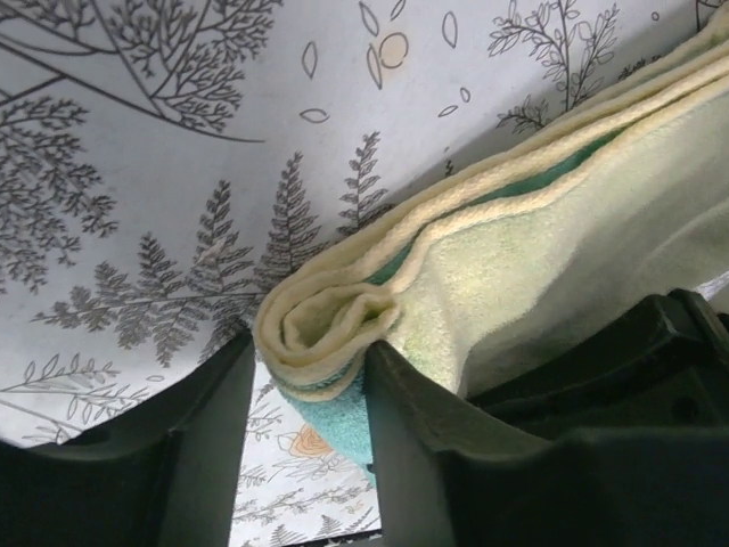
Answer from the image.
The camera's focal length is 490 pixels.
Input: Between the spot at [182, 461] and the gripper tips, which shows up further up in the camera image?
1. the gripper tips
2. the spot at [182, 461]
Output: 1
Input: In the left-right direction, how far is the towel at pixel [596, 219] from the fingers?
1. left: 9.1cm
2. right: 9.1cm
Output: 2
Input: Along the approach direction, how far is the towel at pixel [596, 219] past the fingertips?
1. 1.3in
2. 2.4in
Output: 1
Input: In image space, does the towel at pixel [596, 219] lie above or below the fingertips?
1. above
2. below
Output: 1
